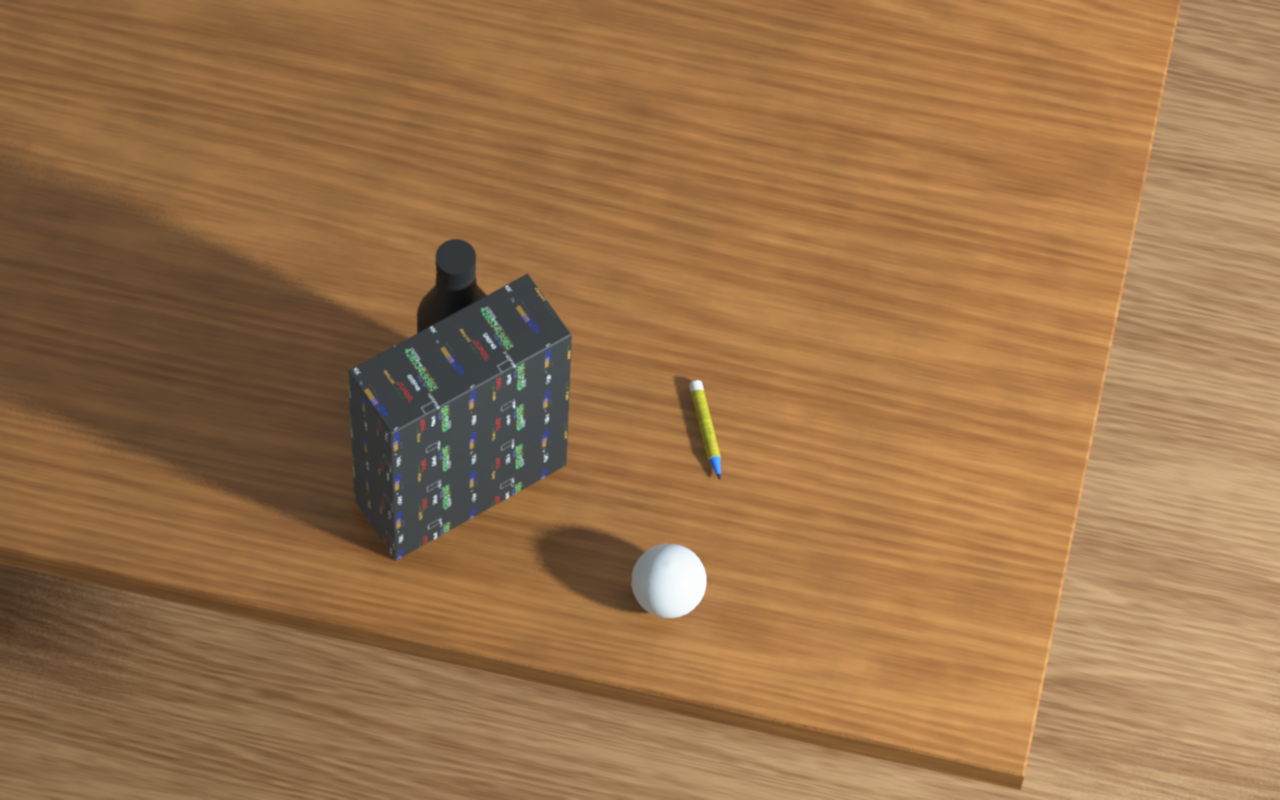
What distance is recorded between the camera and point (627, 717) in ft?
13.38

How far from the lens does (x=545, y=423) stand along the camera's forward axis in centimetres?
338.4

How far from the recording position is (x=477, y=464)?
3372 millimetres

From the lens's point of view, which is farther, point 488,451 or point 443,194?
point 443,194

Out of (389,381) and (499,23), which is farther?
(499,23)

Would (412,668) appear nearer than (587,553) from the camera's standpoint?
No

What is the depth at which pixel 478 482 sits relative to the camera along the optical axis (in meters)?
3.40

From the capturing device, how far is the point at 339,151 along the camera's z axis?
3596mm

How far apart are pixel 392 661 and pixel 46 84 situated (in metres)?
0.74

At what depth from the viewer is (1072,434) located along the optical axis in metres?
3.50

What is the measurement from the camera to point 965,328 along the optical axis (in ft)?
11.62

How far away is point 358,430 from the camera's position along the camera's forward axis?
3.32 metres

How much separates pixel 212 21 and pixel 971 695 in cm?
84.5

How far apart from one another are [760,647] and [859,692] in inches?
3.28

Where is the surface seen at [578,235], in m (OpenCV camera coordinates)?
(-0.049, -0.132, 3.568)

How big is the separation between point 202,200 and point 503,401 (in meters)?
0.40

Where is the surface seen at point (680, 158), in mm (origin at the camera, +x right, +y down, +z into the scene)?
(33, -195, 3604)
